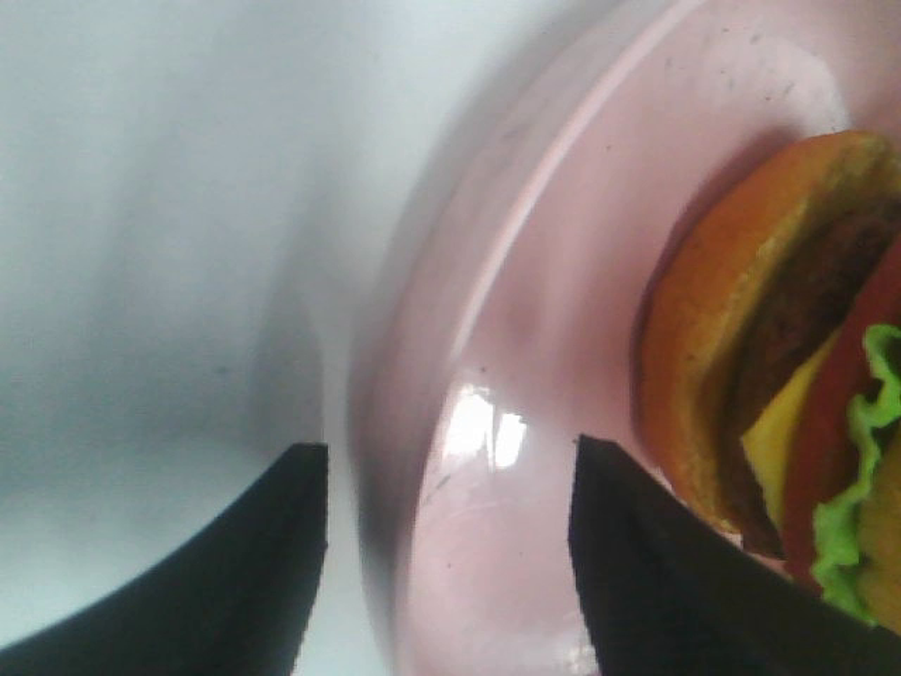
> my fingertips and the pink plate @ (501, 359), less than 2 centimeters apart?
No
> Operator check: the small brown-bunned burger @ (770, 338) left or right of TCP?
Right
> How far in front of the tool tip does the small brown-bunned burger @ (770, 338) sit along the approach axis, ignoring sideways offset?
3.5 centimeters
